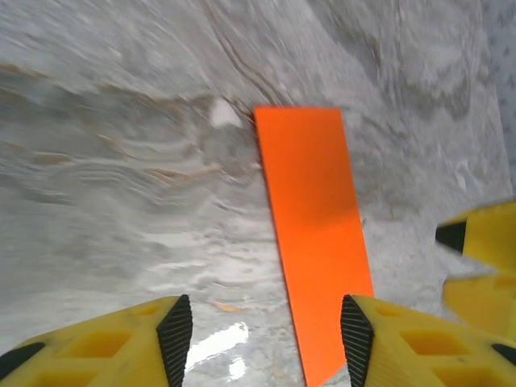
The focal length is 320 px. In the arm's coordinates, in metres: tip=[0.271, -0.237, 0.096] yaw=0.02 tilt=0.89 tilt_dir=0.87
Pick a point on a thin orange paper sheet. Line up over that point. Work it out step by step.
Thin orange paper sheet: pixel (307, 165)
Where the gripper would land: (161, 287)
Gap right in the picture ≈ 0.105 m
Gap up in the picture ≈ 0.080 m
Picture right, in the arm's axes = (cos(yaw), sin(yaw)) = (cos(0.02), sin(0.02)) = (1.000, 0.020)
Picture up, in the arm's axes = (-sin(yaw), cos(yaw)) = (-0.020, 1.000)
Move = gap right · picture right + gap up · picture up = 0.105 · (1.000, 0.020) + 0.080 · (-0.020, 1.000) = (0.103, 0.082) m
Goal = tip + move = (0.271, -0.237) + (0.103, 0.082) = (0.374, -0.155) m
Distance to move = √(0.103² + 0.082²) = 0.132 m
Already lined up (within 0.02 m)? 0.132 ≥ 0.02, so no
